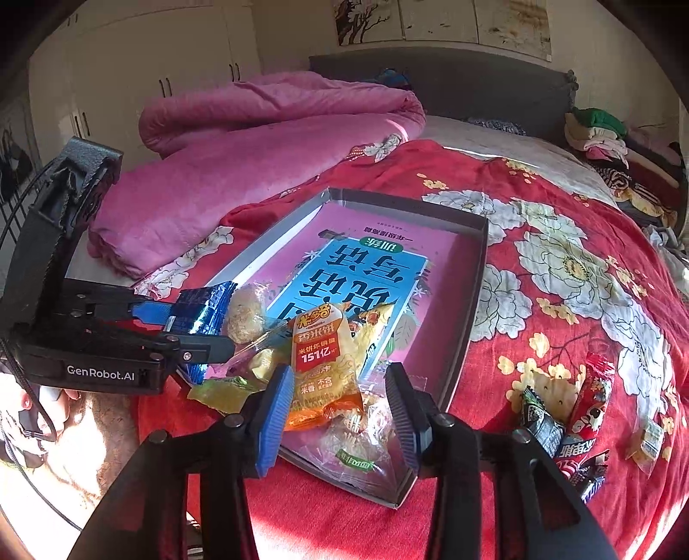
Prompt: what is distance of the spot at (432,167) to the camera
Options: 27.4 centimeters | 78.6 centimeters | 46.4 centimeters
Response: 46.4 centimeters

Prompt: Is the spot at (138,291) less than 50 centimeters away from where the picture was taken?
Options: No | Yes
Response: Yes

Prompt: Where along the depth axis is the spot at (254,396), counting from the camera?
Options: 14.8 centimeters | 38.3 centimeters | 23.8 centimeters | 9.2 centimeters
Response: 9.2 centimeters

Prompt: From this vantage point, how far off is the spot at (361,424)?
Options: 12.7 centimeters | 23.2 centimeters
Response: 12.7 centimeters

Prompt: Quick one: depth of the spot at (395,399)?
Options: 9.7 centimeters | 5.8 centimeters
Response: 9.7 centimeters

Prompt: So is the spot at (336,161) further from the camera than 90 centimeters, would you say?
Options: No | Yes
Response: No

